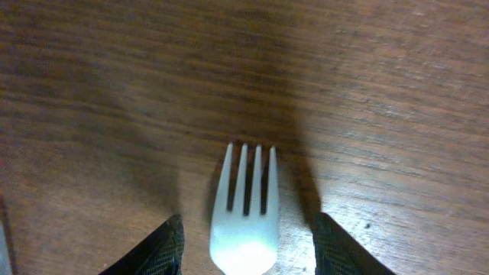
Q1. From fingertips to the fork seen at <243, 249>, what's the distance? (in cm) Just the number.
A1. 0.8

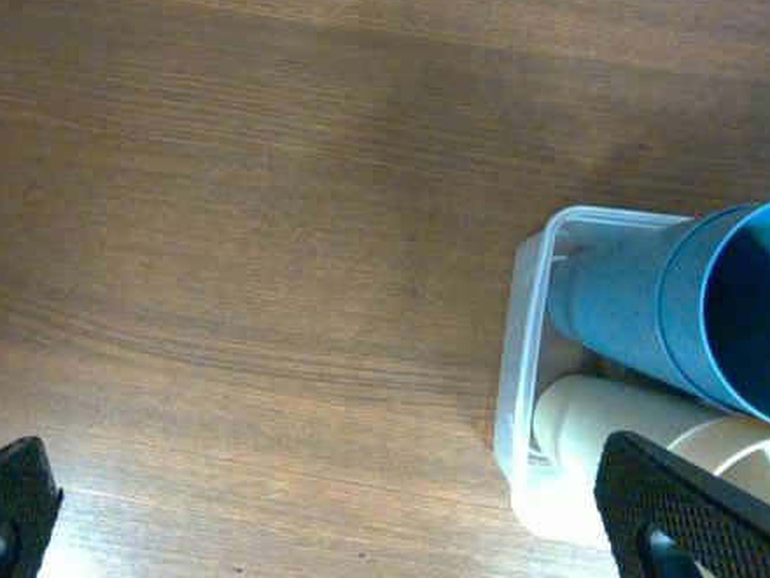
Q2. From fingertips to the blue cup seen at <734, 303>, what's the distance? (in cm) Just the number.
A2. 29.5

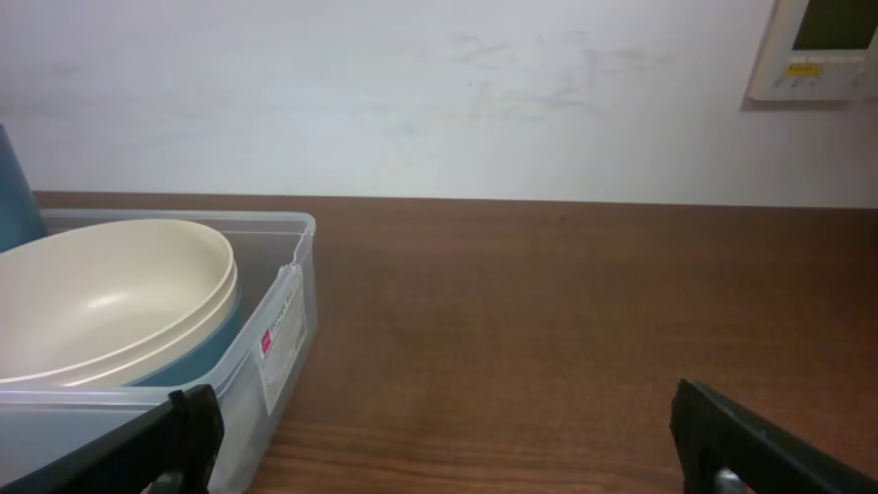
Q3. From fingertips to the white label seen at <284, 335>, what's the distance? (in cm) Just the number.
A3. 21.8

